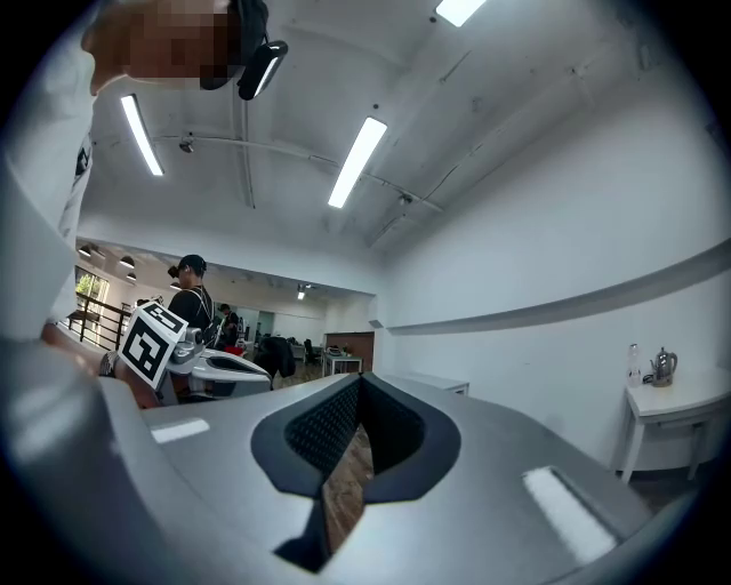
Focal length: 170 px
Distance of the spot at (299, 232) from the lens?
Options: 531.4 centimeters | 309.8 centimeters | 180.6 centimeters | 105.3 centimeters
309.8 centimeters
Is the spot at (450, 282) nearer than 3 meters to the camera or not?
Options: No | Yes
Yes
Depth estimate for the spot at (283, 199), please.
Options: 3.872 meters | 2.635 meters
2.635 meters
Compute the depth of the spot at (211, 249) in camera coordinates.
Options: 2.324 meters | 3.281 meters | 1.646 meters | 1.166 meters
2.324 meters
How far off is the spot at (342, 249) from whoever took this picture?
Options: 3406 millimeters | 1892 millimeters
3406 millimeters
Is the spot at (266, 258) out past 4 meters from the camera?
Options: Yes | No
No
